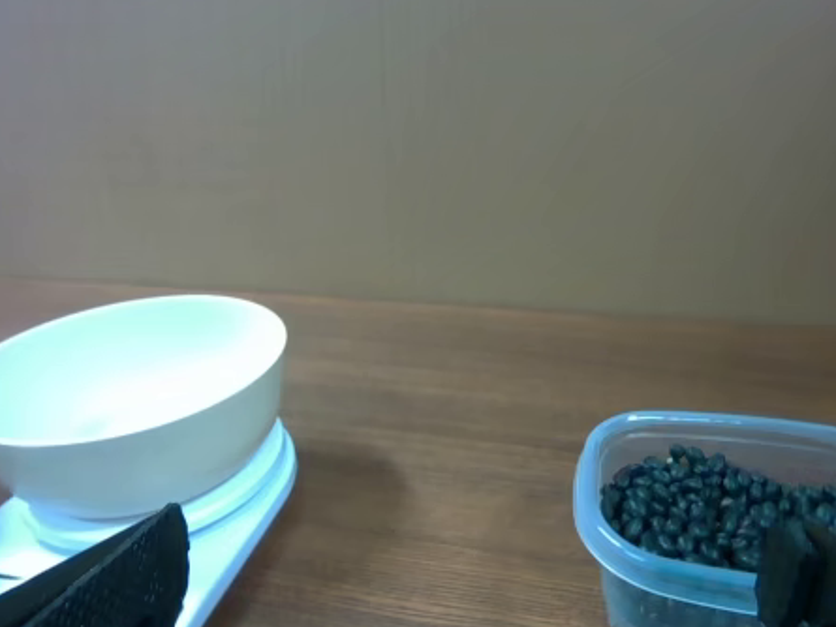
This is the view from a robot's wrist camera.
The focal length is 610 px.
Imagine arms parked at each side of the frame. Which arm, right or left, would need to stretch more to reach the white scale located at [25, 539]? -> Right
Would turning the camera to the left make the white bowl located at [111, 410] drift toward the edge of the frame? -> No
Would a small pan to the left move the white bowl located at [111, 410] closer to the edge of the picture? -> No
